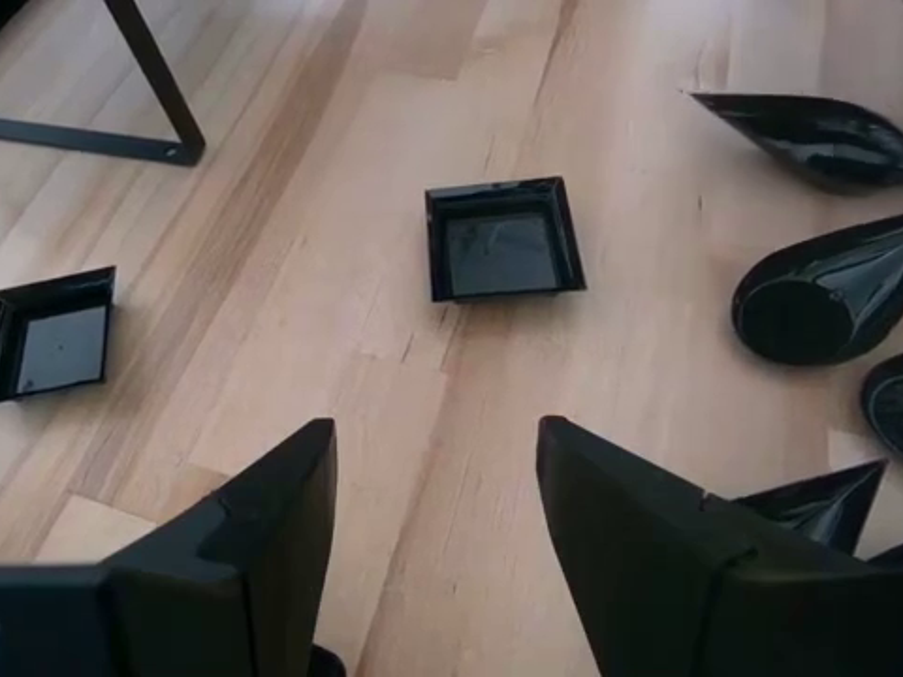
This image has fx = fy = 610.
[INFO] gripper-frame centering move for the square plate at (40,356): left: 17.1 cm, then down: 4.5 cm
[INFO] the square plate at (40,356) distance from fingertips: 24.2 cm
